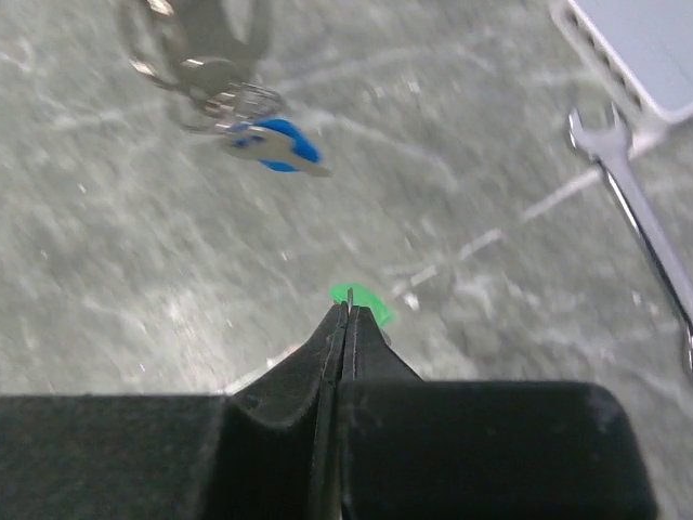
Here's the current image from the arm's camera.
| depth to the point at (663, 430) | 234 mm |
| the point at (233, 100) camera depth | 289 mm |
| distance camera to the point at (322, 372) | 91 mm |
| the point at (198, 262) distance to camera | 275 mm |
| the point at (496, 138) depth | 269 mm |
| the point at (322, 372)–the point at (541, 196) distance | 214 mm |
